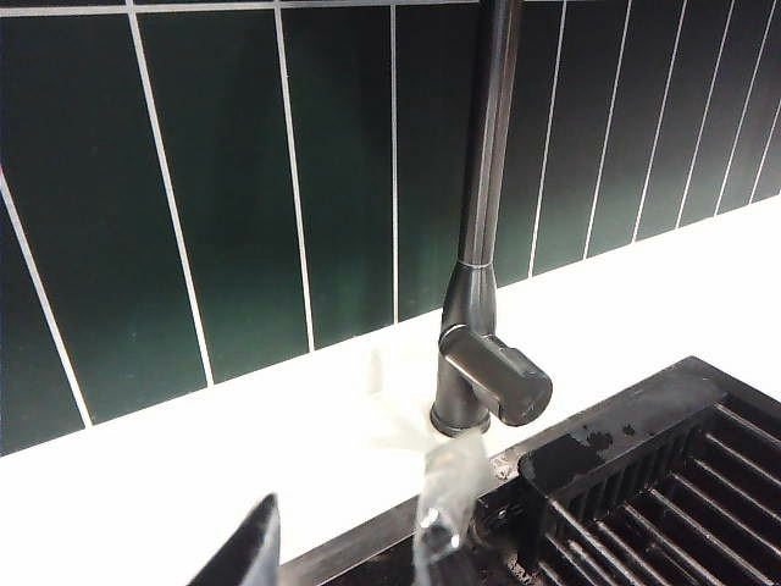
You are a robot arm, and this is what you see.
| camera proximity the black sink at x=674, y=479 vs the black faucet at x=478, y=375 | black faucet |
